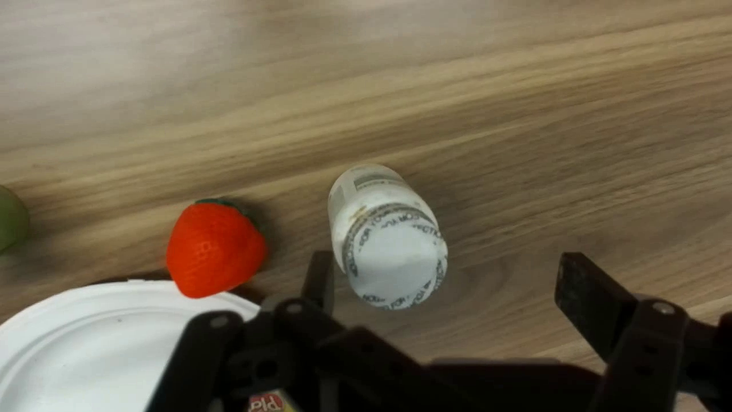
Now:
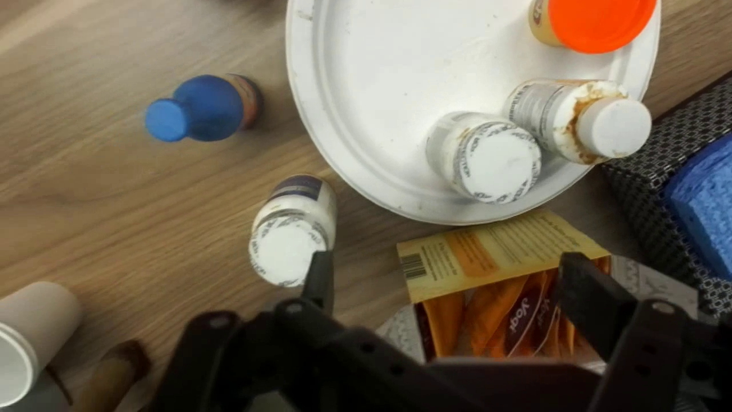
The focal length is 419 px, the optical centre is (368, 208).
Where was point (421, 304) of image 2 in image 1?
out of view
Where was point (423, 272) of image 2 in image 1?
out of view
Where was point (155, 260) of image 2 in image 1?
out of view
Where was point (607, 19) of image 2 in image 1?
out of view
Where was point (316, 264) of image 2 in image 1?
on the gripper
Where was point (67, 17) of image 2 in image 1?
out of view
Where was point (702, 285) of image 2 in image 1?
out of view
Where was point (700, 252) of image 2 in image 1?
out of view
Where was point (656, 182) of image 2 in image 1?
out of view
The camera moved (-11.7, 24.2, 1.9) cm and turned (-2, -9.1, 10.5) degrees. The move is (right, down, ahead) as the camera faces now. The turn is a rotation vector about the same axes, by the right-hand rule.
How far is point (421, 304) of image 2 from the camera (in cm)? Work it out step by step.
In image 1: out of view, so can't triangulate
Depth: about 23.5 cm
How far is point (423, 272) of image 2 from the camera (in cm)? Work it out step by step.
In image 1: out of view, so can't triangulate
Depth: about 25.1 cm
